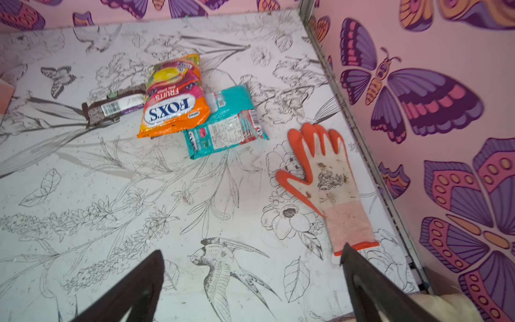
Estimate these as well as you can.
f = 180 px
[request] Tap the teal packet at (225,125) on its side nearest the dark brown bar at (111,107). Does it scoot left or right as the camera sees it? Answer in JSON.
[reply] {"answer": "right"}
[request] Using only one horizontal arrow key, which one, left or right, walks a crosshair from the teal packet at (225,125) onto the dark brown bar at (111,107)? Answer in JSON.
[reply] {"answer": "left"}
